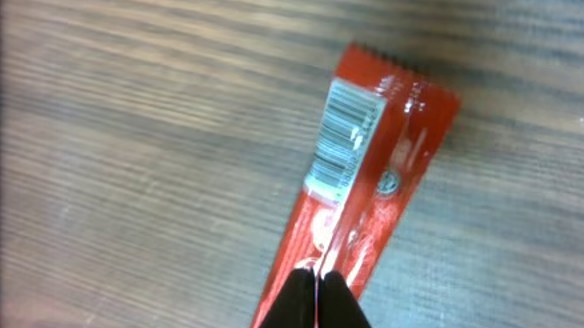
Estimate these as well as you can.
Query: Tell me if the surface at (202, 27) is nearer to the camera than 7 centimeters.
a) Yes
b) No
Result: b
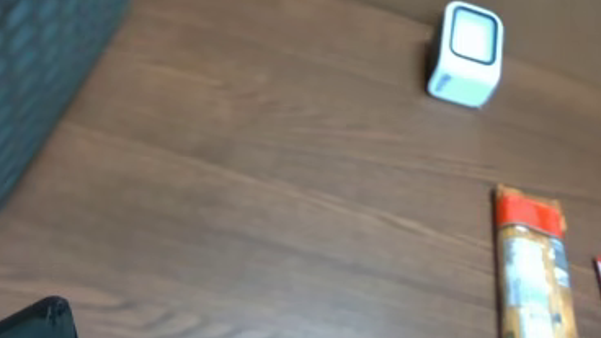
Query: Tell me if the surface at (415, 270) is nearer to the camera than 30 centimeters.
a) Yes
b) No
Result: b
